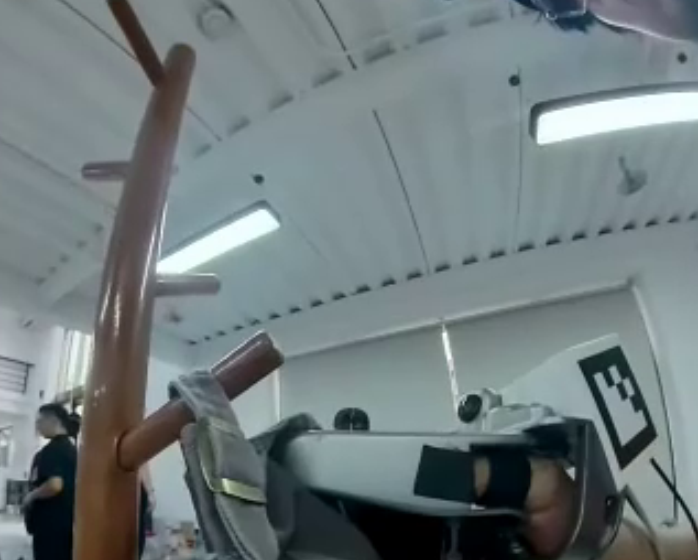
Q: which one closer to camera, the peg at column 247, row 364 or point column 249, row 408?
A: the peg at column 247, row 364
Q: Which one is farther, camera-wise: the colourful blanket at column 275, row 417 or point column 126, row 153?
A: I can't answer that: there isn't a colourful blanket in the photo.
